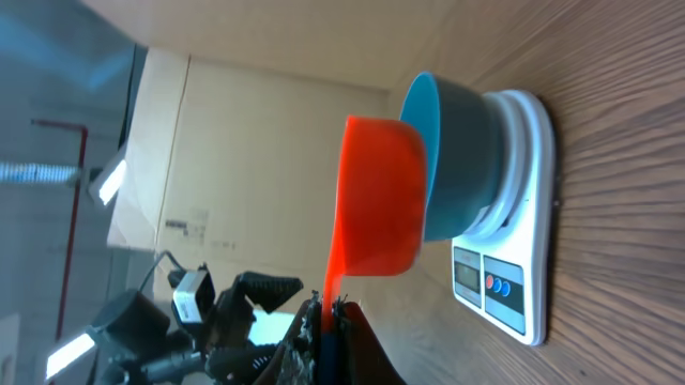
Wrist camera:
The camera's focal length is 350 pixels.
how far away is the point at (40, 49) from the camera in this shot
Reply in plain English.
Answer:
286.7 centimetres, roughly.
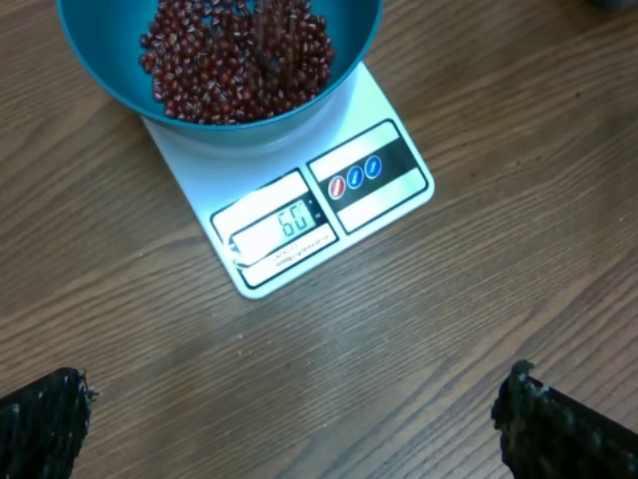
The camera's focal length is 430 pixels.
how far away is the point at (367, 306) from the camera in this shot
Reply in plain English.
Answer:
29.8 centimetres, roughly.
